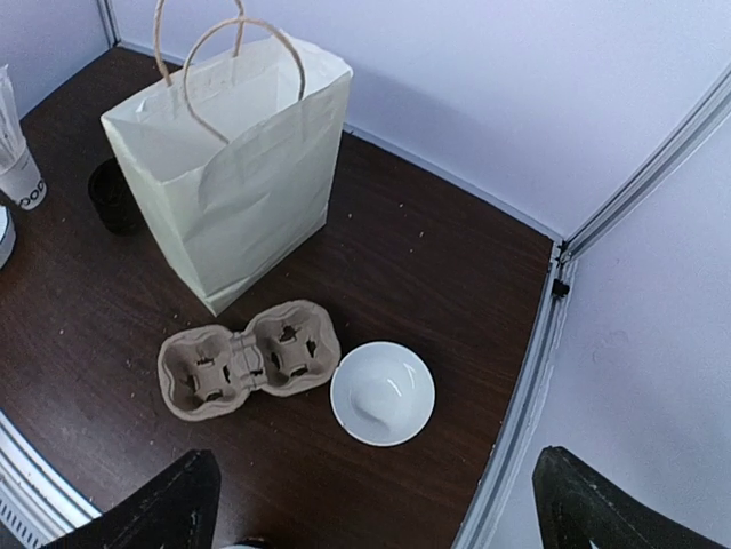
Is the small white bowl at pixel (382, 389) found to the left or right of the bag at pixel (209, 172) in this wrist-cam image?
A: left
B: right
B
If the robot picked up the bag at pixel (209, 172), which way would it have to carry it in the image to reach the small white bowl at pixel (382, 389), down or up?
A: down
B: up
A
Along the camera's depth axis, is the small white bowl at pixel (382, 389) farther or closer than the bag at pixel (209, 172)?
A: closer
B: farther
B
